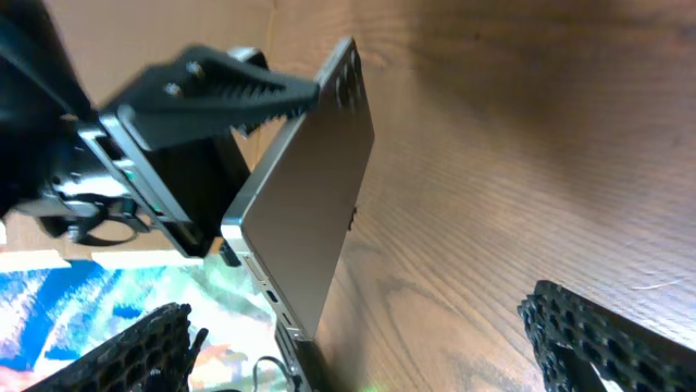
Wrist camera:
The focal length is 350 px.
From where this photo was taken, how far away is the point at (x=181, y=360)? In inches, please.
3.5in

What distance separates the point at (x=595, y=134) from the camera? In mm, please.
180mm

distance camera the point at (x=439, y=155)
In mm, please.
282mm

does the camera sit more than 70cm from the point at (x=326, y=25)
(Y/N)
N

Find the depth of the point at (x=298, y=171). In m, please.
0.151m

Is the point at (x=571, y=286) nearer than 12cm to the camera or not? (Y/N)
N

